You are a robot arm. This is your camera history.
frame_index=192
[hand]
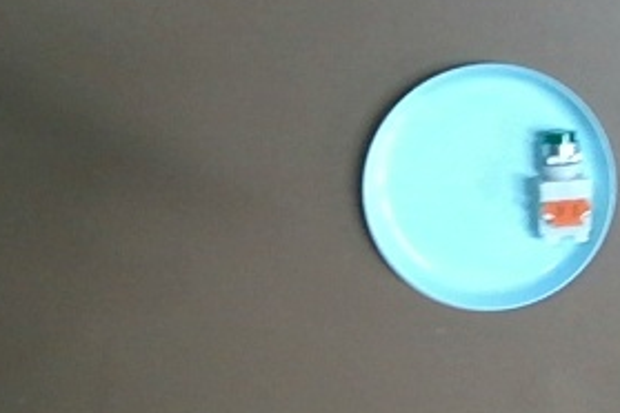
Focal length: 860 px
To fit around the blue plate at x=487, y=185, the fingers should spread 19 centimeters.
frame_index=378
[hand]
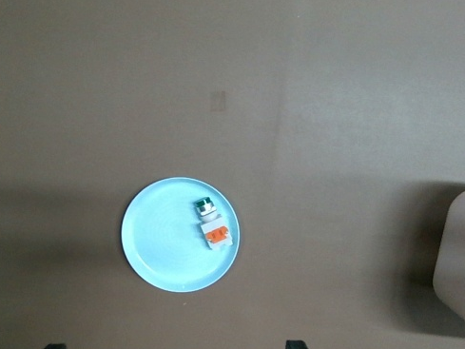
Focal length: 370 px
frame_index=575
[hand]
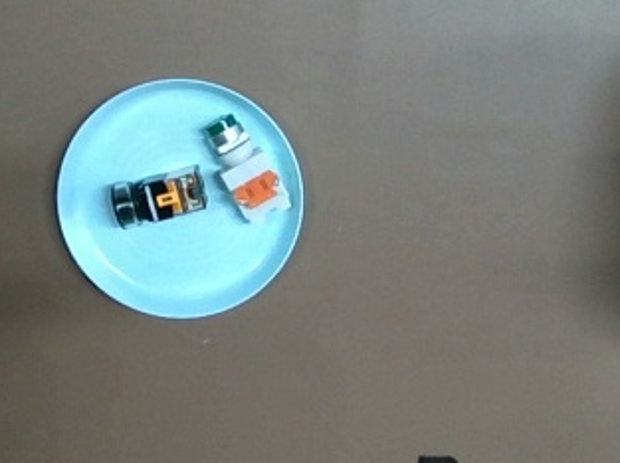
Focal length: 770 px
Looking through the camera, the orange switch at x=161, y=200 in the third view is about 56 centimeters away.
